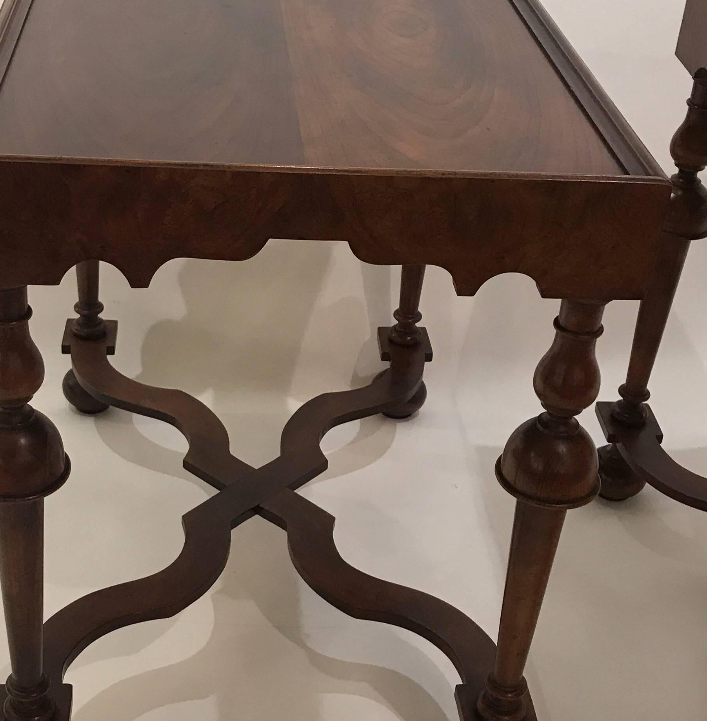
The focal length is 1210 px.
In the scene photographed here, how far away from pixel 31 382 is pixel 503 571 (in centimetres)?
68

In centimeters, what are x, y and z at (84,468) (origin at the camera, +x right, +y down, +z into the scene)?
(-32, 13, 143)

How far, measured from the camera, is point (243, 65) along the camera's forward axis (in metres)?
0.91

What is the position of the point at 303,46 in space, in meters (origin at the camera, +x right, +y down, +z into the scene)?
(-0.04, -0.24, 0.96)

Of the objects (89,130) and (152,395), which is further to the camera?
(152,395)

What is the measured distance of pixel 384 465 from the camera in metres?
1.49

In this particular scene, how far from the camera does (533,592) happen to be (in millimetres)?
932

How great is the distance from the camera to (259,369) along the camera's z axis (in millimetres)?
1657

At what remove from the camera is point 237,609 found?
124 cm

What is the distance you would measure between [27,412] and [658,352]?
1058mm

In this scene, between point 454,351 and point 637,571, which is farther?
point 454,351

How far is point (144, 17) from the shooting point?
986 millimetres

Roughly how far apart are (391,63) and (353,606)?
486mm

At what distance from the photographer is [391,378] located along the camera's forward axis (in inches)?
59.4

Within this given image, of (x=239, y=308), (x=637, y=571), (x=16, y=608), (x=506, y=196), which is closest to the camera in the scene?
(x=506, y=196)

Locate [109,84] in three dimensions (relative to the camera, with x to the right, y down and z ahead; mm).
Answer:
(-171, -193, 857)

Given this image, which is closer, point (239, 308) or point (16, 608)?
point (16, 608)

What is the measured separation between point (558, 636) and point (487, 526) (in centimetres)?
19

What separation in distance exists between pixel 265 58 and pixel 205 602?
584 millimetres

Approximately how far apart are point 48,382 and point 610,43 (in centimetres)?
86

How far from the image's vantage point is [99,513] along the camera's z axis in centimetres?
136

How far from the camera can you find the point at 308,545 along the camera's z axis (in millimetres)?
1180

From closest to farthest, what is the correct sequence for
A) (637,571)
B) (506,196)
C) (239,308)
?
(506,196)
(637,571)
(239,308)
